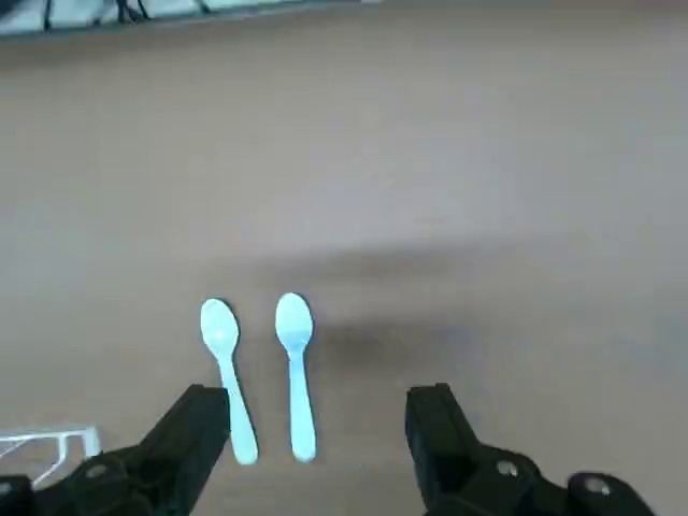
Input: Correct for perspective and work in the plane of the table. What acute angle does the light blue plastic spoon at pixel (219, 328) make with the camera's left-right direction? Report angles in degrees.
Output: 82
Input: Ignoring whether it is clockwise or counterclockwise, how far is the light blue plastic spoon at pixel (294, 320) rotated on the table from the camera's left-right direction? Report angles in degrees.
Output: 89
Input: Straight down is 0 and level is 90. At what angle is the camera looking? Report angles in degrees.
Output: 5
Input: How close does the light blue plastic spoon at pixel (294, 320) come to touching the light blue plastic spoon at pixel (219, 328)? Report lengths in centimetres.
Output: 3.2
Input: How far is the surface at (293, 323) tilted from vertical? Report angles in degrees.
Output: 88
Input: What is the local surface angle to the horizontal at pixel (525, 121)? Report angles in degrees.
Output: 0
